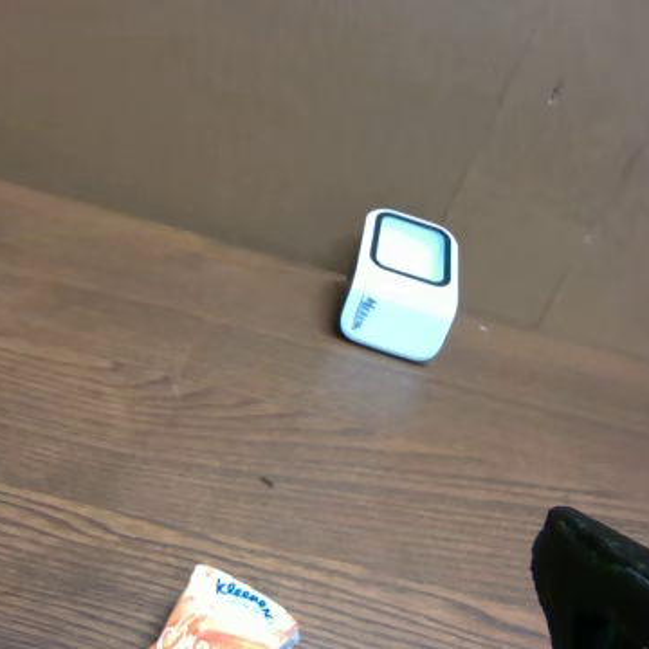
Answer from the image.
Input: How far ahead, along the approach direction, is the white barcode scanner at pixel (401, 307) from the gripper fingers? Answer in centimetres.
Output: 37.1 cm.
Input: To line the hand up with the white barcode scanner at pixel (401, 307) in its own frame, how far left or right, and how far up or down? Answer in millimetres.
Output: 122 mm right, 127 mm down.
